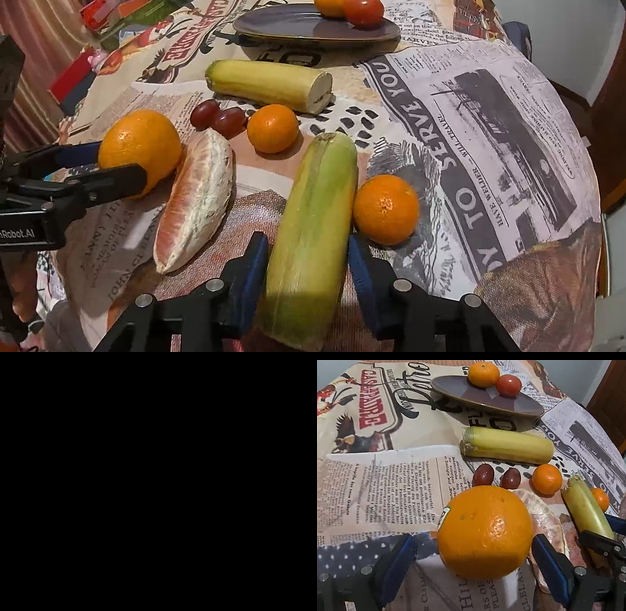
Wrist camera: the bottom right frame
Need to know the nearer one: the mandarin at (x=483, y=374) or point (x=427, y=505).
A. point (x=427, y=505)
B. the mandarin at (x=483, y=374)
A
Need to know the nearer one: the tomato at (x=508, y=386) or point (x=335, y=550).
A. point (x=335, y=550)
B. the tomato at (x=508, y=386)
A
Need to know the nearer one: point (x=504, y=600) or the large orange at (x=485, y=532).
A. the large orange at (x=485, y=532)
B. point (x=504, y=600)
A
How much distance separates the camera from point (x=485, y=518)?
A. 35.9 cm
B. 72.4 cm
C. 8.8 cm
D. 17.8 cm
C
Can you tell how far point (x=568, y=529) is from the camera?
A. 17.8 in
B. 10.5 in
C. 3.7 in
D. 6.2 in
D
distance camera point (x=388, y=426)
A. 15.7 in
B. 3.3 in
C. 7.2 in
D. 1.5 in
C
